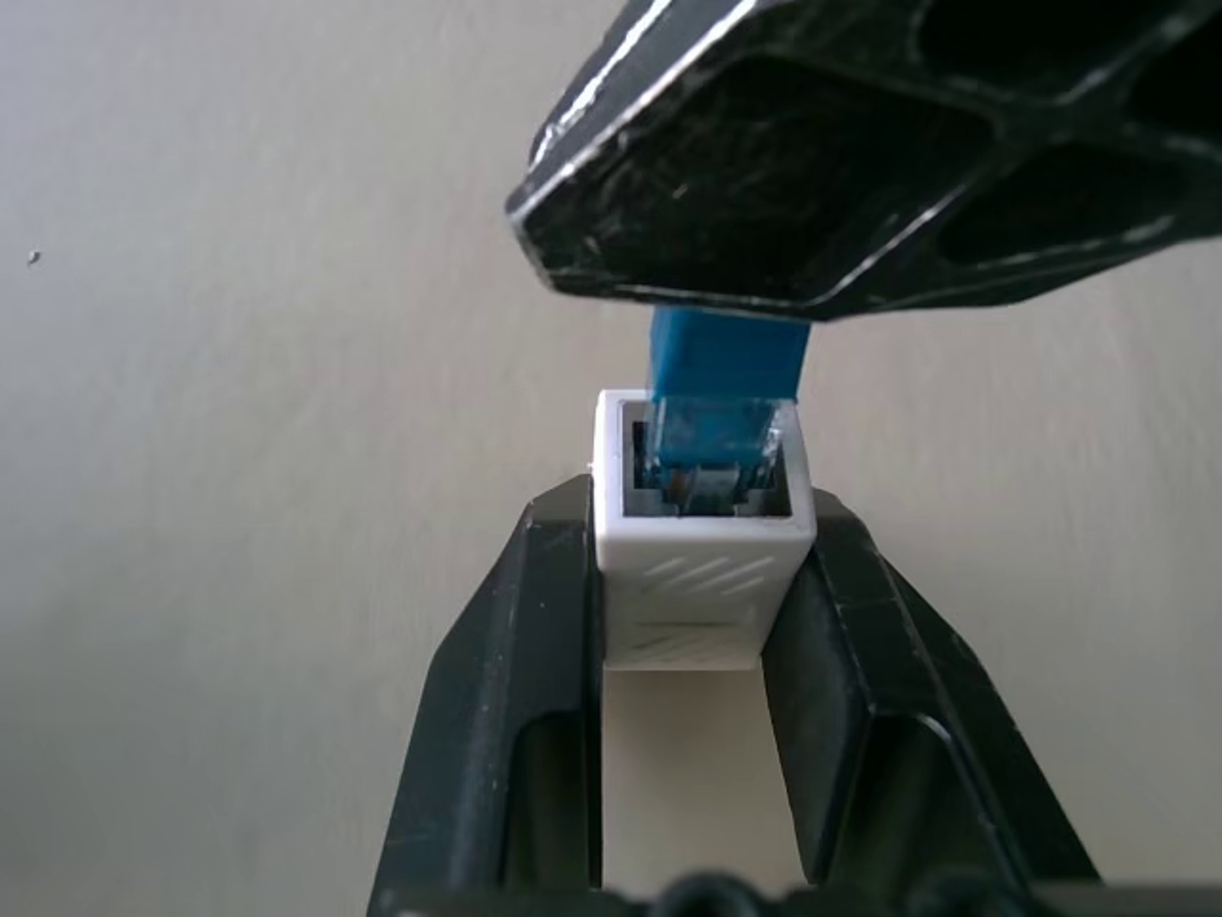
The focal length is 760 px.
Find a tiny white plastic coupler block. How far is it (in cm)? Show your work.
Location: (694, 583)
Edges: (596, 530), (814, 530)
Apparent size = 814 - 596 = 218 px
True size ≈ 2.1 cm
Distance = focal length · true size / apparent size = 760 · 2.1 / 218 = 7.3 cm
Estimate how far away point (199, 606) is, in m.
0.10
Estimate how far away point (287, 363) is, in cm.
11.2
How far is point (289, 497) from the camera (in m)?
0.10
